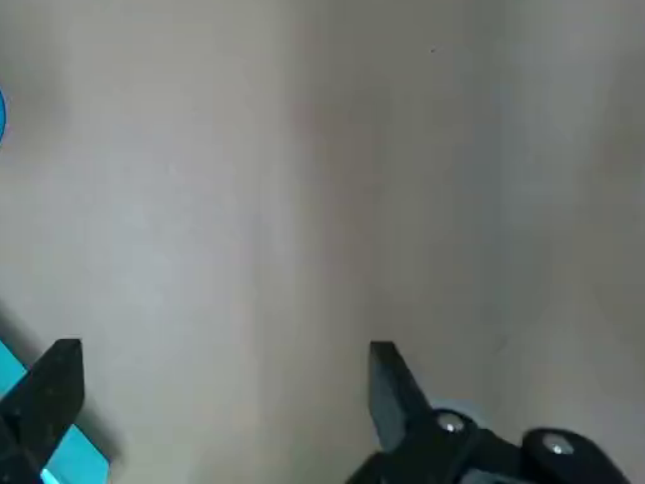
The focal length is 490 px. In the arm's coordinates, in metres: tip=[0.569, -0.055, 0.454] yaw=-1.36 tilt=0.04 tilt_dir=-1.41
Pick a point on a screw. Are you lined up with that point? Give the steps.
Screw: pixel (556, 443)
Where the gripper would land: (239, 184)
Offset right in the picture ≈ 0.062 m
Offset up in the picture ≈ 0.012 m, ignoring height (the point only appears below the landing spot because of the viewpoint)
Picture right, in the arm's axes = (cos(yaw), sin(yaw)) = (cos(-1.36), sin(-1.36)) = (0.209, -0.978)
Picture up, in the arm's axes = (-sin(yaw), cos(yaw)) = (0.978, 0.209)
Move = offset right · picture right + offset up · picture up = 0.062 · (0.209, -0.978) + 0.012 · (0.978, 0.209) = (0.025, -0.058) m
Goal = tip + move = (0.569, -0.055) + (0.025, -0.058) = (0.594, -0.113) m
Length of the move = √(0.025² + (-0.058)²) = 0.063 m
Lined up (within 0.02 m)? 0.063 ≥ 0.02, so no
